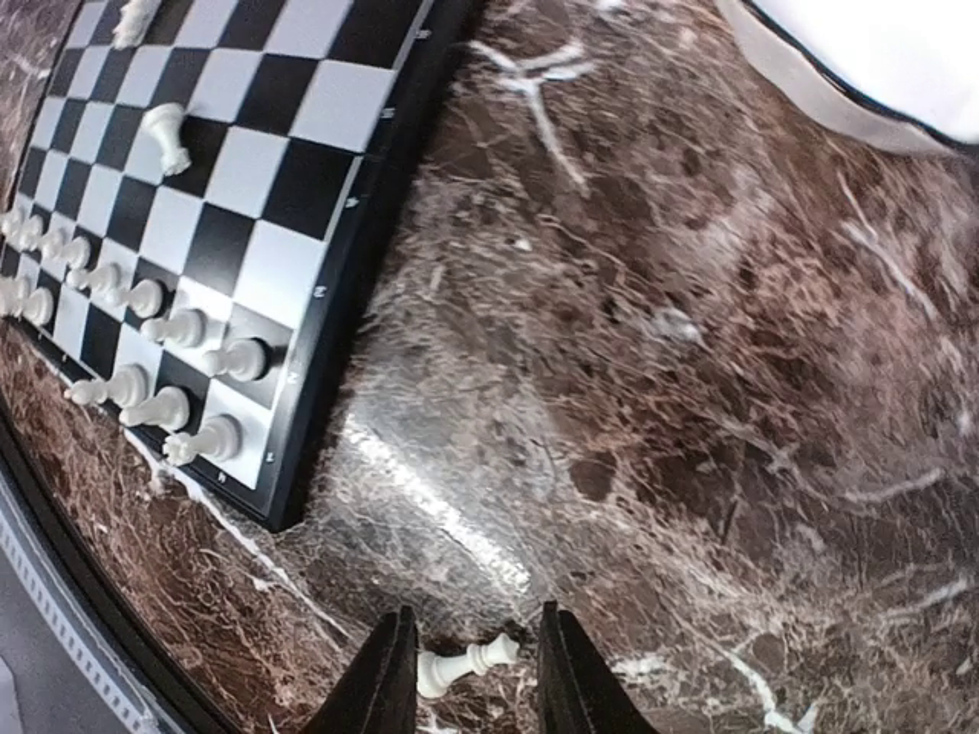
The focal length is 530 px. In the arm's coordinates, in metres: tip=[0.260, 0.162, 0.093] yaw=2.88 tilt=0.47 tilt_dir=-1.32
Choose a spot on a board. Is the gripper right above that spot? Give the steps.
Board: at (308, 95)
Where the gripper would land: (536, 511)
Offset right in the picture: about -0.079 m
Offset up in the picture: about 0.149 m
Picture right, in the arm's axes = (cos(yaw), sin(yaw)) = (cos(2.88), sin(2.88)) = (-0.966, 0.259)
Picture up, in the arm's axes = (-sin(yaw), cos(yaw)) = (-0.259, -0.966)
Move = offset right * picture right + offset up * picture up = -0.079 * (-0.966, 0.259) + 0.149 * (-0.259, -0.966) = (0.038, -0.164) m
Target = tip + move = (0.260, 0.162) + (0.038, -0.164) = (0.298, -0.002) m
Length of the move = sqrt(0.038^2 + (-0.164)^2) = 0.168 m
Lined up (within 0.02 m)? 0.168 >= 0.02, so no
